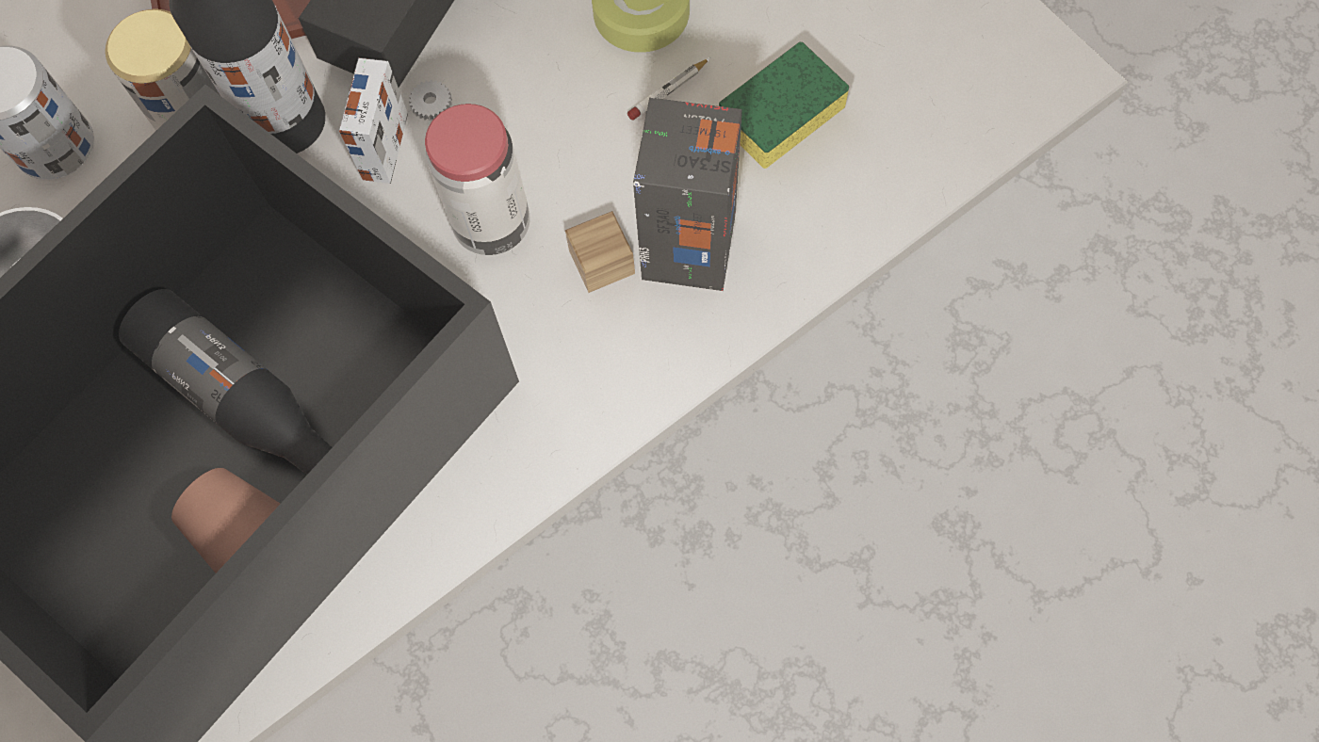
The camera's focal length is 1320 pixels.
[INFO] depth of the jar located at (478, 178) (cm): 104.3
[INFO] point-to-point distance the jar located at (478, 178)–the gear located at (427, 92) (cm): 22.0
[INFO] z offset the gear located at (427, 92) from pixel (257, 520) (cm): 21.2
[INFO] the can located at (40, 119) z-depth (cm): 113.1
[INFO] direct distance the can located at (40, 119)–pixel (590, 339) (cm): 50.6
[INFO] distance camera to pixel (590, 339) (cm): 113.9
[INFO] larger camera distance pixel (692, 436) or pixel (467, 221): pixel (692, 436)
